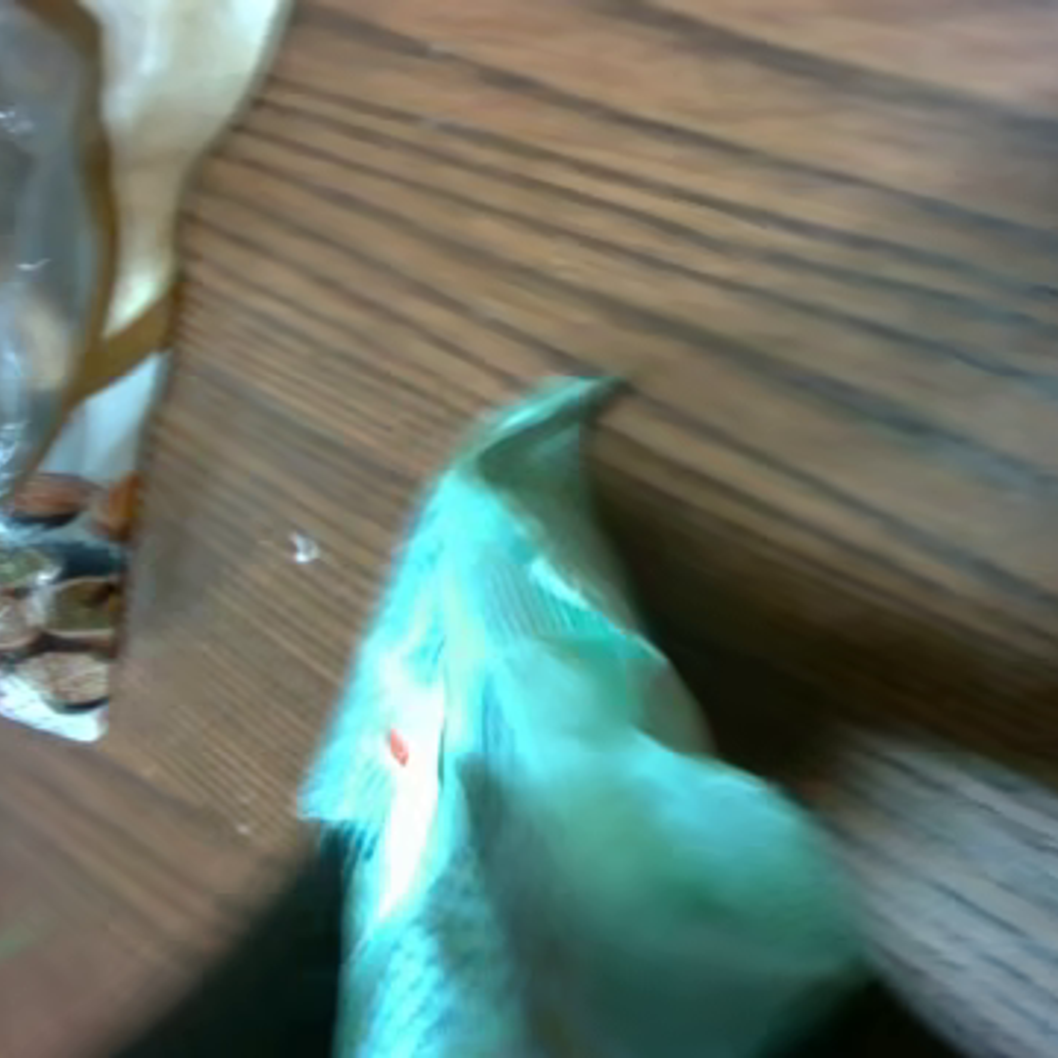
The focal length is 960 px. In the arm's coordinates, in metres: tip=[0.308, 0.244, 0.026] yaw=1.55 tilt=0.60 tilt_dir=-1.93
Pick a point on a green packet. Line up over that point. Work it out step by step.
Green packet: at (601, 912)
Where the gripper would land: (568, 874)
Error right in the image ≈ 0.013 m
Error up in the image ≈ 0.009 m, after correcting for the viewing angle (in raw pixels, the point is below the landing spot)
Image right, in the arm's axes = (cos(yaw), sin(yaw)) = (cos(1.55), sin(1.55)) = (0.021, 1.000)
Image up, in the arm's axes = (-sin(yaw), cos(yaw)) = (-1.000, 0.021)
Move = error right × image right + error up × image up = 0.013 × (0.021, 1.000) + 0.009 × (-1.000, 0.021) = (-0.009, 0.013) m
Target = tip + move = (0.308, 0.244) + (-0.009, 0.013) = (0.299, 0.257) m
Distance to move = √((-0.009)² + 0.013²) = 0.016 m
Lined up before the move (within 0.02 m)? 0.016 < 0.02, so yes
